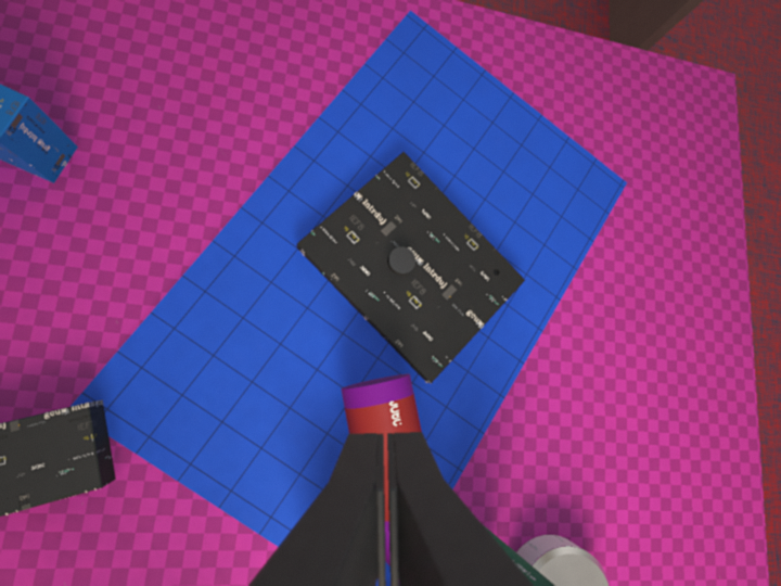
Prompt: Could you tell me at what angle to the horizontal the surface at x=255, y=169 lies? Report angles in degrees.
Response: 0°

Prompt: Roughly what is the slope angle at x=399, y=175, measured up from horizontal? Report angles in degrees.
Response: 0°

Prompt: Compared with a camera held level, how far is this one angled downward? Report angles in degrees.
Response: 75°

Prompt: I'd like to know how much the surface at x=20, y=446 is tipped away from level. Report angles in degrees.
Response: 0°

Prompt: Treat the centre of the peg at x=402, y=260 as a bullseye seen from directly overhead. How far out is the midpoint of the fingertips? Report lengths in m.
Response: 0.13 m

